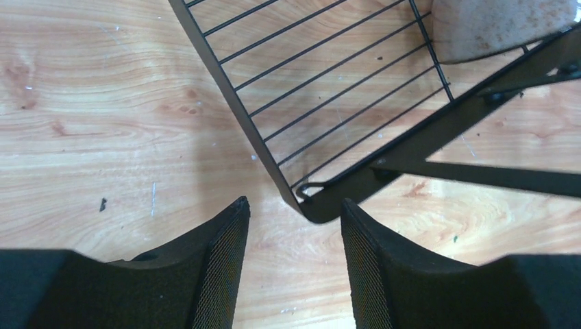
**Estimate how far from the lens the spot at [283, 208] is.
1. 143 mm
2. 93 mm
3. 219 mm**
3

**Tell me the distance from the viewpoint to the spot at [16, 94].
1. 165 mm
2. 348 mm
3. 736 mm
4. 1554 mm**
1

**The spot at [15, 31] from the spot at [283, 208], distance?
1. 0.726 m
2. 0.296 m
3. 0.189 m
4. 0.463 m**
3

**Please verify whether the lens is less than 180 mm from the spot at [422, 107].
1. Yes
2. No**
2

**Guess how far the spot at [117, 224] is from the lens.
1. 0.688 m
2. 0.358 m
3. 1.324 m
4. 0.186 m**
4

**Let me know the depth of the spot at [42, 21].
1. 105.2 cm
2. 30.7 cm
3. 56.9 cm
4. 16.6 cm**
4

